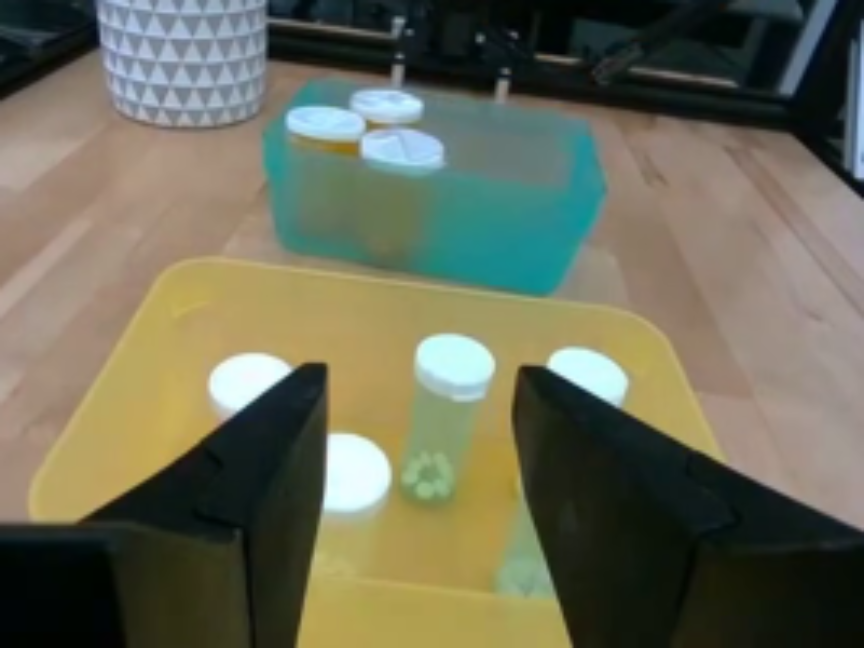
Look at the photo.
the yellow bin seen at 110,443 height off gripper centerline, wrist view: down by 6.1cm
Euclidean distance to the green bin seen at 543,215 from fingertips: 26.5cm
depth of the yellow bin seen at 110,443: 20.7cm
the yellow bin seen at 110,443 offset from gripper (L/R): left by 8.9cm
